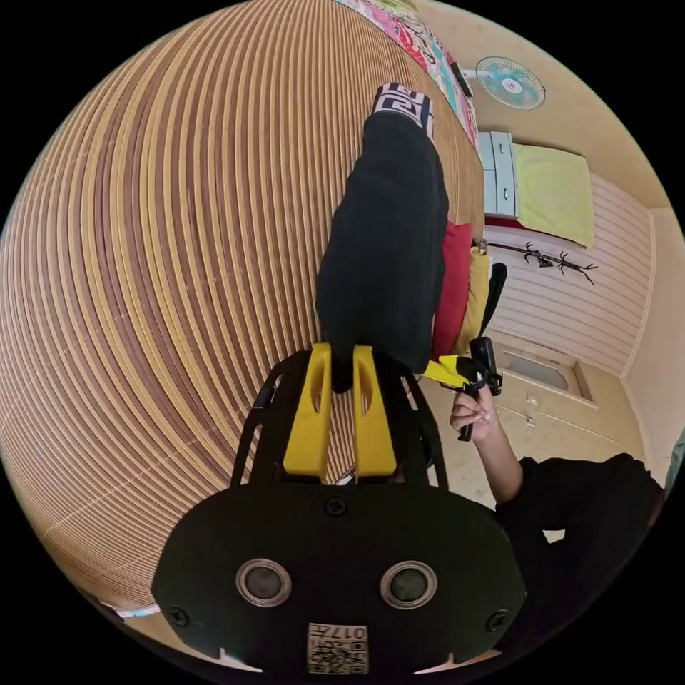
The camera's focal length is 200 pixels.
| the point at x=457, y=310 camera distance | 48.9 centimeters. |
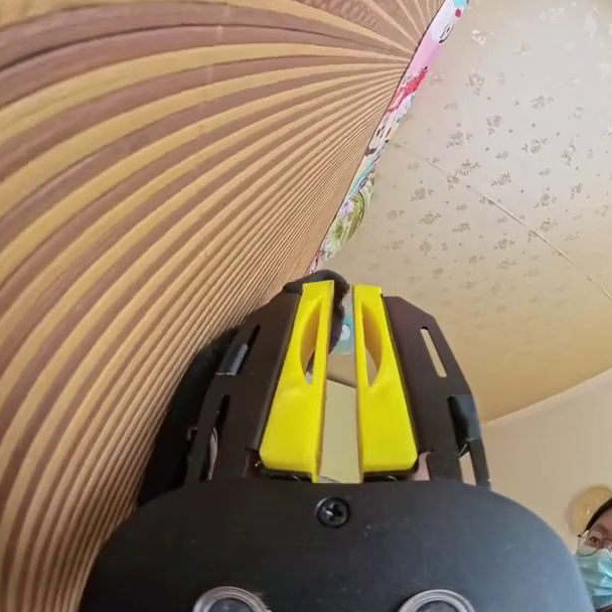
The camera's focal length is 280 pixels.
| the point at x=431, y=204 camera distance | 131.1 centimeters. |
